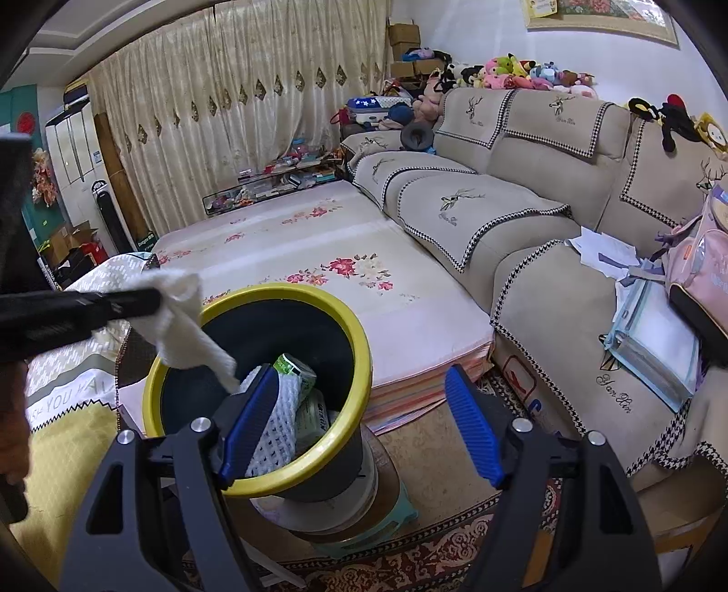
Which sits in front relative to the camera, point (340, 501) or point (558, 323)? Format: JSON -> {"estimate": "point (340, 501)"}
i need the depth for the stool
Measure in cm. Format: JSON -> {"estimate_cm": 37.2}
Give me the range from the camera to point (327, 487). Measure in cm. Format: JSON -> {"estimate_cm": 30.0}
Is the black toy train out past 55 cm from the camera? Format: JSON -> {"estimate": null}
Give the pixel coordinates of a beige sofa. Format: JSON -> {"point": [523, 214]}
What distance separates the floral mat near (319, 273) from the camera (cm)? Format: JSON -> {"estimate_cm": 119.0}
